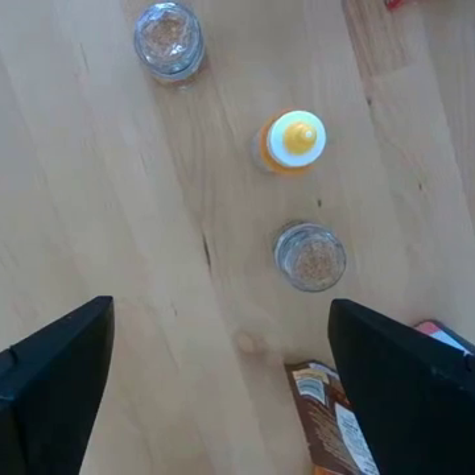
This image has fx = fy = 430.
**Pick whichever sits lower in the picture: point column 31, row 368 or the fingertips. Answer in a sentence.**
In the picture, point column 31, row 368 appears lower than the fingertips.

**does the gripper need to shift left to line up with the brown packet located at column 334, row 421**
no

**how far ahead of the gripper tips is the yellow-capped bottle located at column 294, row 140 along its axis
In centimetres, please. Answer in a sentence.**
The forward distance from the fingertips along the gripper's pointing direction to the yellow-capped bottle located at column 294, row 140 is 11.3 centimetres.

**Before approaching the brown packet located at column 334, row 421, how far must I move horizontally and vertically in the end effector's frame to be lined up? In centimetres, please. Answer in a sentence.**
In the tool frame, pointing the fingers straight at the brown packet located at column 334, row 421 calls for a shift of 8.4 centimetres to the right and 13.8 centimetres down.

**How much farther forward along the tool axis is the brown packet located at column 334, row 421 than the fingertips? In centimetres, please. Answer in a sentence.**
The brown packet located at column 334, row 421 lies ahead of the gripper tips, along the gripper axis, by 11.2 centimetres.

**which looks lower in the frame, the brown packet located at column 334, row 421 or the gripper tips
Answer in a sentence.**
The brown packet located at column 334, row 421 is lower in the frame.

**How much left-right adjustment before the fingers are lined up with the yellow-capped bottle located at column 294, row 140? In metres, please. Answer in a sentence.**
The side-to-side move that centers the gripper on the yellow-capped bottle located at column 294, row 140 is 0.044 metres to the right.

